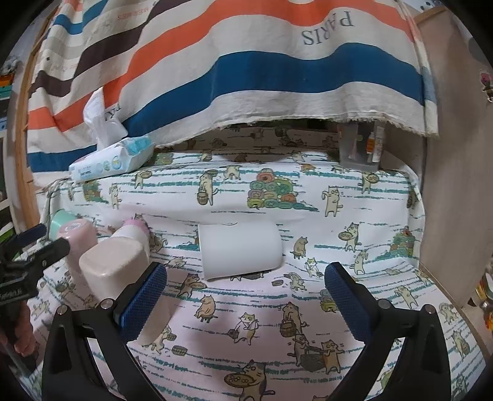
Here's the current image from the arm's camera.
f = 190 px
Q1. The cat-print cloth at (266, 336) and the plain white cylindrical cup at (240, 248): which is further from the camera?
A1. the plain white cylindrical cup

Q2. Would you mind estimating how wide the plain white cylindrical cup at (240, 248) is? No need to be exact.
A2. 72 mm

